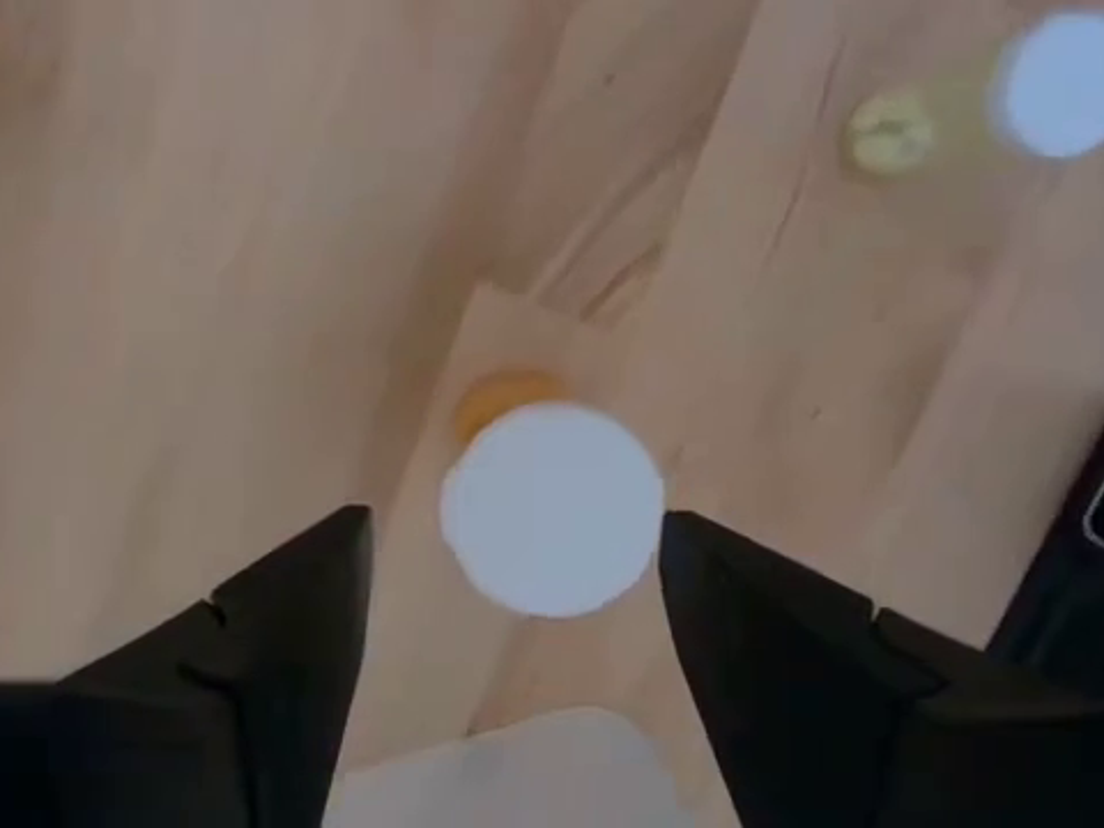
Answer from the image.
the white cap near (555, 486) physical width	45 mm.
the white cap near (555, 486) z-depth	153 mm.
